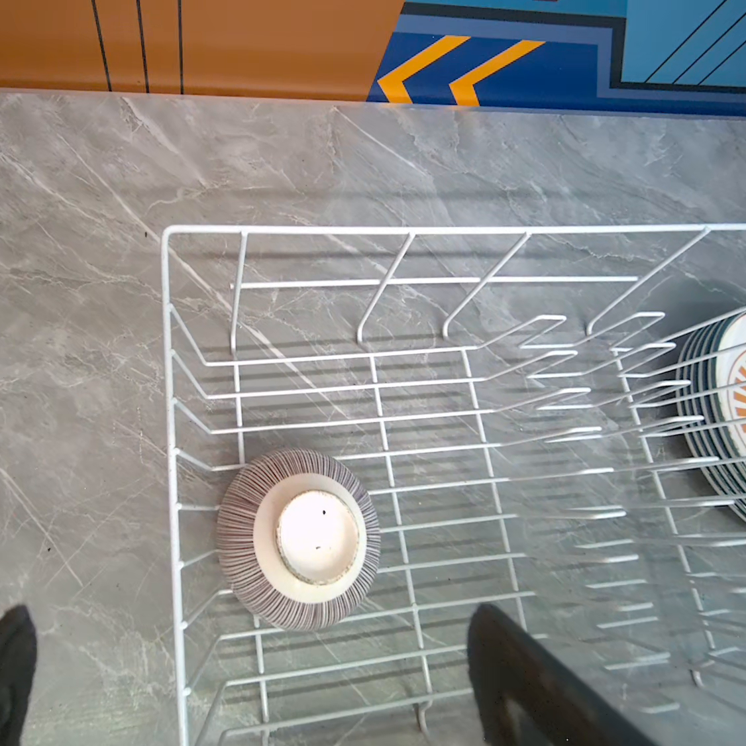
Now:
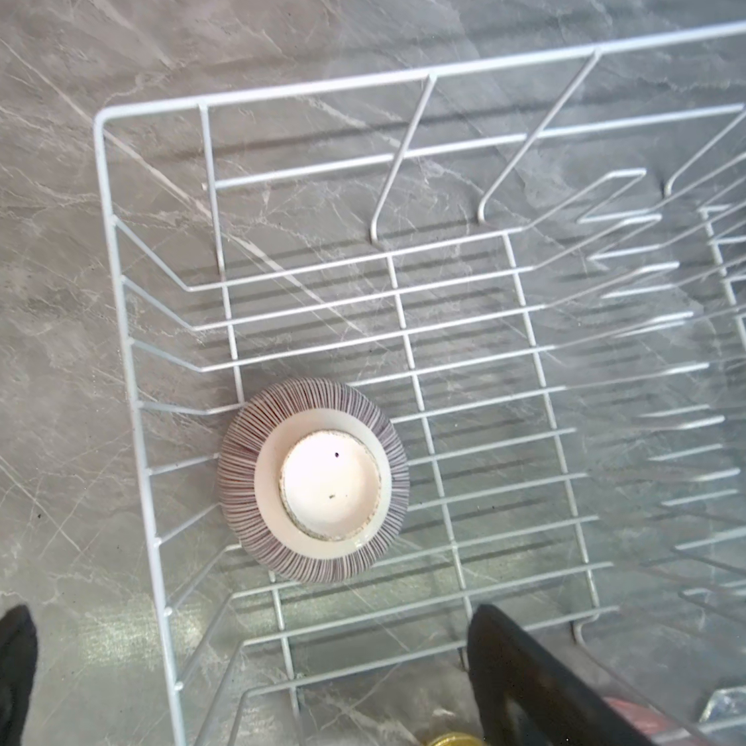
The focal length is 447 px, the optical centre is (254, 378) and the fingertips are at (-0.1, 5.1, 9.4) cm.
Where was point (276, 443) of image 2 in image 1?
[275, 498]
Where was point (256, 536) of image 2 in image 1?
[248, 580]
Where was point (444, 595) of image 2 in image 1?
[405, 653]
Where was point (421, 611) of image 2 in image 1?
[383, 668]
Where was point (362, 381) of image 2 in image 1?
[343, 457]
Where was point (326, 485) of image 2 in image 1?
[314, 537]
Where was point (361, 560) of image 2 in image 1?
[337, 609]
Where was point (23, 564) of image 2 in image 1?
[28, 593]
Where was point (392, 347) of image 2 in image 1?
[369, 431]
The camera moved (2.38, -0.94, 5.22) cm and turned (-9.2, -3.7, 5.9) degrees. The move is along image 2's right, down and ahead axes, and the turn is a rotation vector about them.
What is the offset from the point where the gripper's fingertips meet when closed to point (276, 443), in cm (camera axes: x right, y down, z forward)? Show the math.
Same point in image 1: (275, 498)
Lens distortion: small
Without the rotation = (275, 498) rotated by (9.2, 3.7, -5.9) degrees = (311, 420)
Disparity in x = 311 − 276 = 35 px
Pixels from centre = 311 − 254 = 57 px
Depth = (focal length × move right − pixels from centre × move ahead) / disparity = (447 × 2.38 − 57 × 5.22) / 35 = (1063.86 − 297.54) / 35 = 766.32 / 35 = 21.9 cm
Right of the camera ≈ 1.1 cm
Down from the camera ≈ 3.0 cm
From the fingertips = (right, down, depth) − fingertips = (1.1, 3.0, 21.9) − (-0.1, 5.1, 9.4) = (1.2, -2.1, 12.5) cm
If I closed now, would that point be between the fingertips? no
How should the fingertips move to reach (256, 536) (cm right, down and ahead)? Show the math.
Same point in image 1: (248, 580)
Lens distortion: small, but non-square pixels can throw off triangulation
Depth by eye ≈ 23.0 cm
Right of the camera ≈ 0.1 cm
Down from the camera ≈ 7.6 cm
From the fingertips = (right, down, depth) − fingertips = (0.1, 7.6, 23.0) − (-0.1, 5.1, 9.4) = (0.2, 2.5, 13.6) cm
If I closed now, would that point be between the fingertips? no
